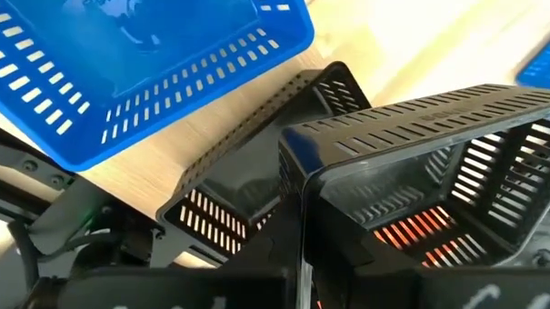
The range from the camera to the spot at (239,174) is 26.7 centimeters.
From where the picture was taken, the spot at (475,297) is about 3.6 centimeters away.
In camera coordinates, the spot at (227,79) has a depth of 16.5 centimeters.
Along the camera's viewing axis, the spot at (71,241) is 26.5 centimeters out.
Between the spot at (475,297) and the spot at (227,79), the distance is 15.1 centimeters.
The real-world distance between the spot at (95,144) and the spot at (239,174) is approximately 12.3 centimeters.
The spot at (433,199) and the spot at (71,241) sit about 30.3 centimeters from each other.
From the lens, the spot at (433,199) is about 20.5 centimeters away.
